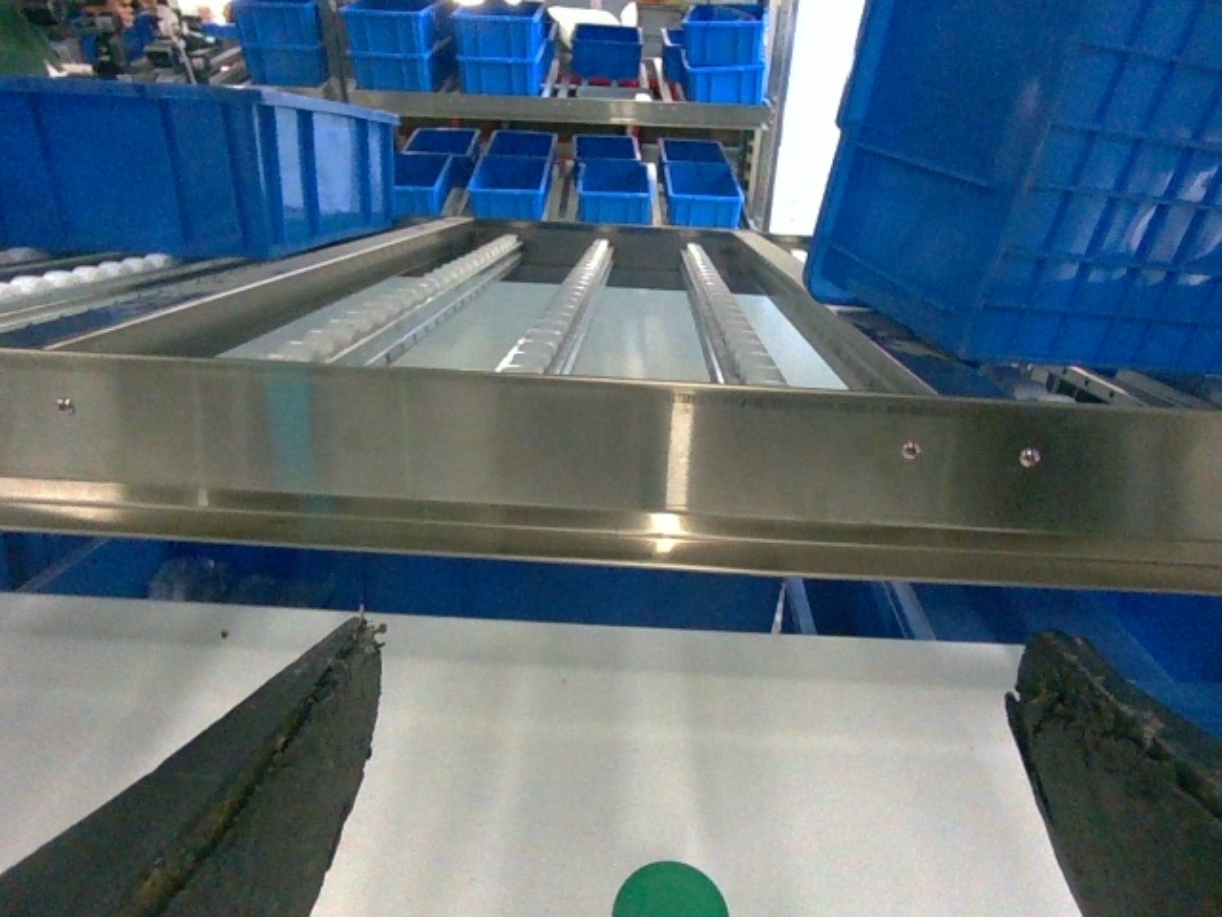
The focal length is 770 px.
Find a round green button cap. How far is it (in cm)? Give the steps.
Position in the image: (669, 891)
Opposite edges: (621, 888), (716, 888)
Apparent size = 716 - 621 = 95 px
Actual size ≈ 3.2 cm
Depth = focal length * actual size / apparent size = 770 * 3.2 / 95 = 25.9 cm
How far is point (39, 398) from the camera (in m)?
0.365
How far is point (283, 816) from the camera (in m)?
0.078
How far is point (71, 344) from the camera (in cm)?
37.5
